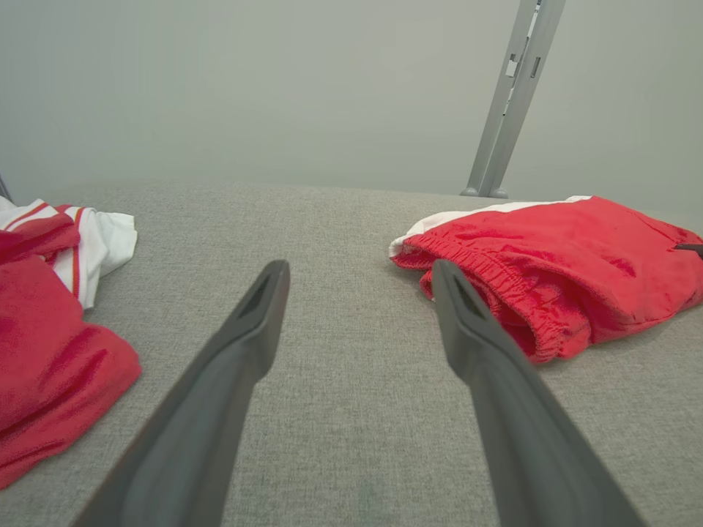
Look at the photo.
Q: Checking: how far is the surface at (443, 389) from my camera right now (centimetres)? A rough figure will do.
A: 21
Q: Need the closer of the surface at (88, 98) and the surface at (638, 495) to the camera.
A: surface at (638, 495)
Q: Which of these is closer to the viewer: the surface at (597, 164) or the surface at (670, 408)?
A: surface at (670, 408)
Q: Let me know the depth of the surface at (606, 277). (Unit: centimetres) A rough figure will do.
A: 23
